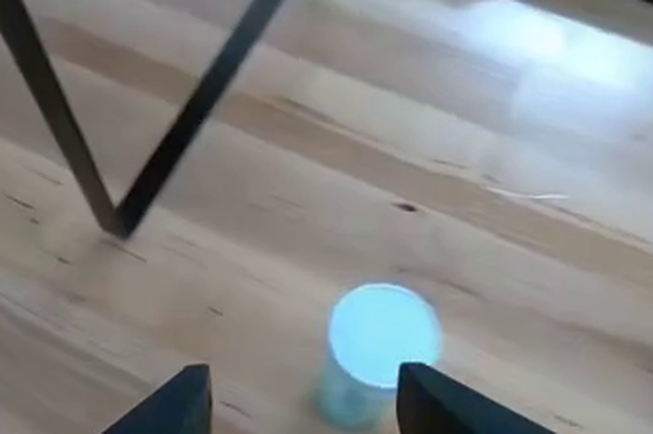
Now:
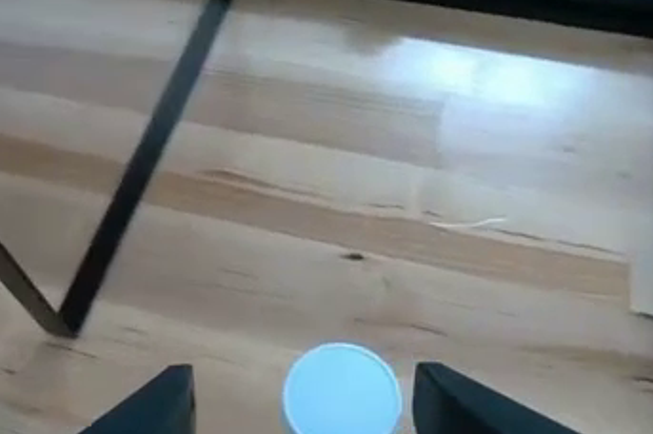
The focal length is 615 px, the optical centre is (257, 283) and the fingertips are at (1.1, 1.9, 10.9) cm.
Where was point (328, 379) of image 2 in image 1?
[374, 315]
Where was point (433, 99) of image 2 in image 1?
[513, 64]
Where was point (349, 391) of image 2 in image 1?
[392, 328]
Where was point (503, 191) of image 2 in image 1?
[566, 168]
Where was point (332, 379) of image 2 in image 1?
[378, 315]
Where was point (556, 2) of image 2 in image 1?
out of view
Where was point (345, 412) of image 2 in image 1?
[384, 347]
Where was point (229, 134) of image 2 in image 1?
[305, 64]
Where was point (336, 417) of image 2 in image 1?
[373, 351]
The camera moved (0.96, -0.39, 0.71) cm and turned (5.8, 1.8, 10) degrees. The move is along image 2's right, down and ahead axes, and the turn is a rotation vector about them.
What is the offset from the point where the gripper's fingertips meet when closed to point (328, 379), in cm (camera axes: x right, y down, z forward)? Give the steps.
Same point in image 1: (374, 315)
Lens distortion: small
Corrected for the turn = (374, 315) rotated by (-5.8, -1.8, -10) degrees = (364, 358)
Shift in x = 364 - 328 = 36 px
Pixels from centre = 364 - 257 = 107 px
Depth = (focal length * move right - pixels from centre * move ahead) / shift = (615 * 0.96 - 107 * 0.71) / 36 = (590.4 - 75.97) / 36 = 514.43 / 36 = 14.3 cm
Right of the camera = (x - centre x) * depth / focal length = (328 - 257) * 14.3 / 615 = 1.7 cm
Down from the camera = (y - centre y) * depth / focal length = (379 - 283) * 14.3 / 615 = 2.2 cm
Offset = (right, down, depth) - fingertips = (1.7, 2.2, 14.3) - (1.1, 1.9, 10.9) = (0.6, 0.3, 3.4) cm
If I closed now, would that point be between the fingertips? no
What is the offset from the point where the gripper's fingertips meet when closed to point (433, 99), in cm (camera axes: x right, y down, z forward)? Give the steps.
Same point in image 1: (513, 64)
Lens distortion: small, but the point shifts too little to triangulate reliably
Estimated depth ~ 26.2 cm
Right of the camera = (x - centre x) * depth / focal length = (433 - 257) * 26.2 / 615 = 7.5 cm
Down from the camera = (y - centre y) * depth / focal length = (99 - 283) * 26.2 / 615 = -7.8 cm
Offset = (right, down, depth) - fingertips = (7.5, -7.8, 26.2) - (1.1, 1.9, 10.9) = (6.4, -9.7, 15.3) cm
If I closed now, would that point be between the fingertips? no
